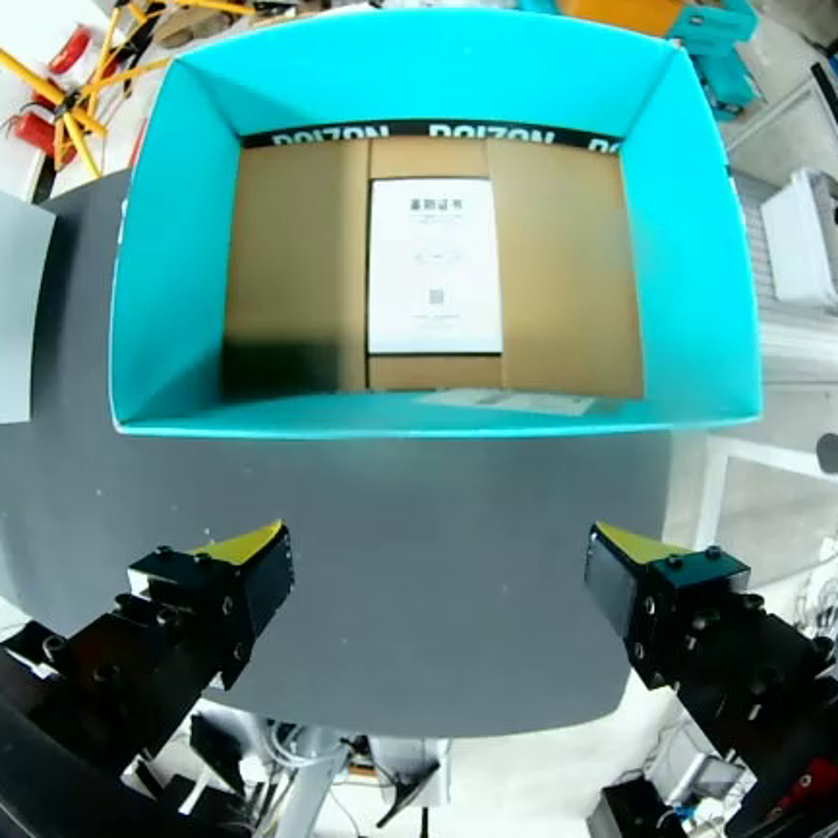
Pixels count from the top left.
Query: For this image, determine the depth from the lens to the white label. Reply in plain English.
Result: Close to 13.7 inches.
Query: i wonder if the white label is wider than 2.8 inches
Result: yes
